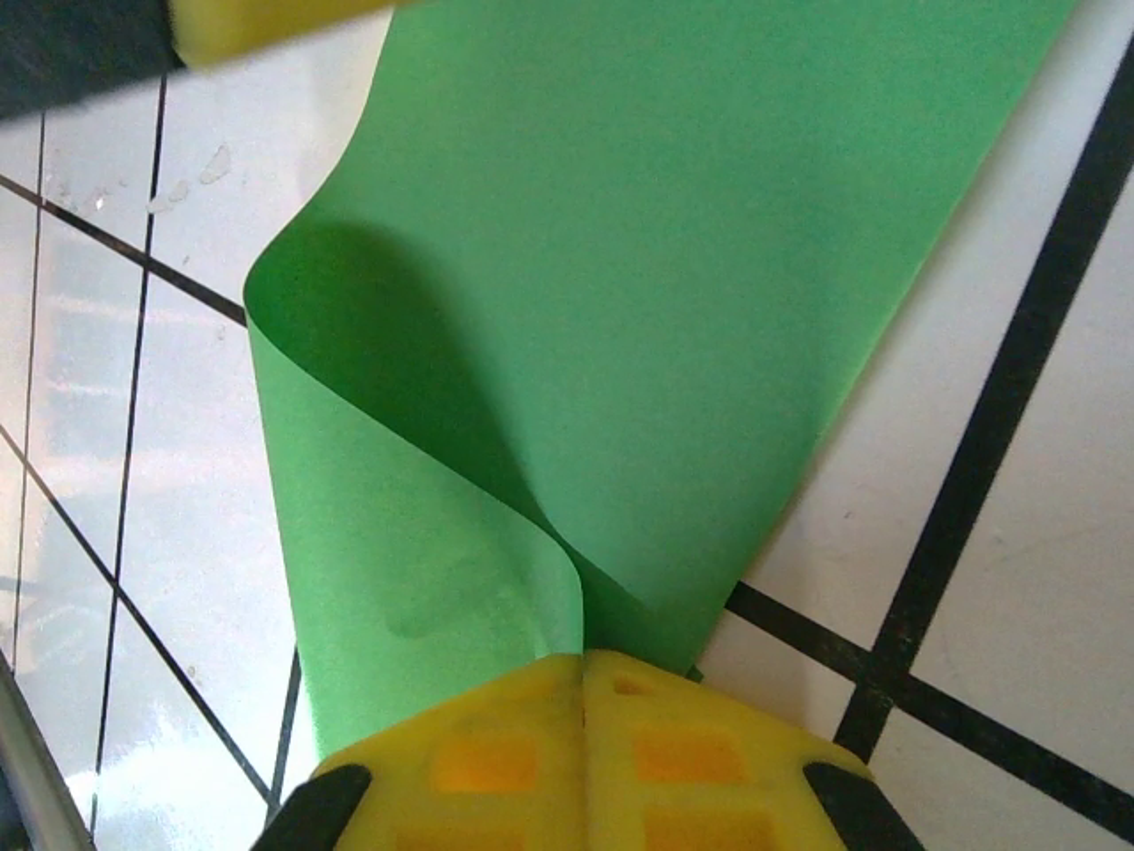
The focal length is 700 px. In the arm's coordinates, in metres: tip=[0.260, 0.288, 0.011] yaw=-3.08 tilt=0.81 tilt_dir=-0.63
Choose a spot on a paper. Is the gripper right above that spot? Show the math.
Paper: at (621, 302)
Spot straight below the gripper: (597, 684)
Error right in the picture ≈ 0.008 m
Error up in the picture ≈ 0.051 m
Picture right, in the arm's axes = (cos(yaw), sin(yaw)) = (cos(-3.08), sin(-3.08)) = (-0.998, -0.062)
Picture up, in the arm's axes = (-sin(yaw), cos(yaw)) = (0.062, -0.998)
Move = error right × picture right + error up × picture up = 0.008 × (-0.998, -0.062) + 0.051 × (0.062, -0.998) = (-0.005, -0.051) m
New position = tip + move = (0.260, 0.288) + (-0.005, -0.051) = (0.255, 0.237) m
Length of the move = √((-0.005)² + (-0.051)²) = 0.051 m
Lined up (within 0.02 m)? 0.051 ≥ 0.02, so no
